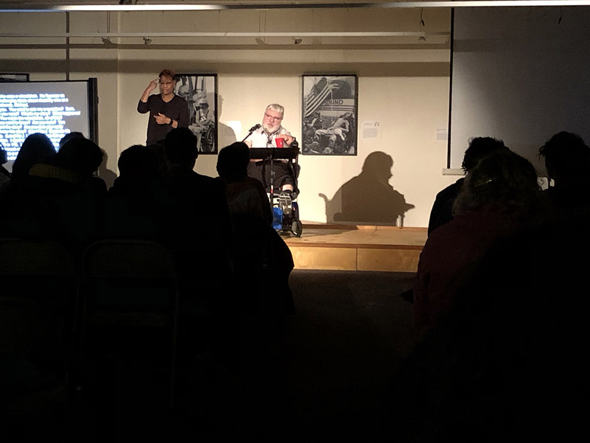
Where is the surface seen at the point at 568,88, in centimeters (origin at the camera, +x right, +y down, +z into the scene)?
(240, -117, 847)

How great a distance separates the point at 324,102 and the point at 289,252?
571cm

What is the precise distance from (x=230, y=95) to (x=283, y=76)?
677 millimetres

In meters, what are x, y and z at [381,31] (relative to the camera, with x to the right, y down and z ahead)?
(1.02, -2.25, 11.23)

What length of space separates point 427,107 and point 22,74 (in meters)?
4.82

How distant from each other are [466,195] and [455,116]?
5.59m

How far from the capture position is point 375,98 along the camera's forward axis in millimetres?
11214

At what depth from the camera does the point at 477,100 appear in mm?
8535

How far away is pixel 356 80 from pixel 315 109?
1.90 feet

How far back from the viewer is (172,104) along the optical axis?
10921mm

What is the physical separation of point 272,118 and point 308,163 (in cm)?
71

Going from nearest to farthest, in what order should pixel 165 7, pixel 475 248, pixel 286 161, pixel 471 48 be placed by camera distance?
pixel 475 248, pixel 165 7, pixel 471 48, pixel 286 161

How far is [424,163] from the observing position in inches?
444

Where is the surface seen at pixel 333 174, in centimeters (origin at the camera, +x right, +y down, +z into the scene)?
(46, -57, 1139)

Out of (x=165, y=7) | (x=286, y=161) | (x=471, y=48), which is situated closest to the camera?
(x=165, y=7)

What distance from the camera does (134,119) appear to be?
11.3 meters

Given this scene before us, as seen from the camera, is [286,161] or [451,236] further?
[286,161]

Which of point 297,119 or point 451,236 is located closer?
point 451,236

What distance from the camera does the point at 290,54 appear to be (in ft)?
36.7

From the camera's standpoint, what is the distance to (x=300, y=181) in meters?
11.5

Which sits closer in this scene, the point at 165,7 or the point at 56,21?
the point at 165,7

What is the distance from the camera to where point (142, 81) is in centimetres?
1125

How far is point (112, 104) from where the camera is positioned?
36.9 ft
